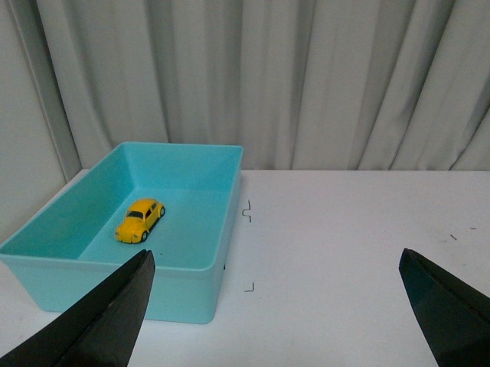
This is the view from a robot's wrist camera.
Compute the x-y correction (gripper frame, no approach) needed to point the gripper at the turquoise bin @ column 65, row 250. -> 9.9 inches to the left / 8.3 inches down
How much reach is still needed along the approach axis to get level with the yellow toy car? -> ~12.7 inches
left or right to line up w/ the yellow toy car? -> left
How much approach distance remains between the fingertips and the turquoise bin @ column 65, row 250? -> ~9.3 inches
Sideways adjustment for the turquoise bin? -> 9.9 inches to the left
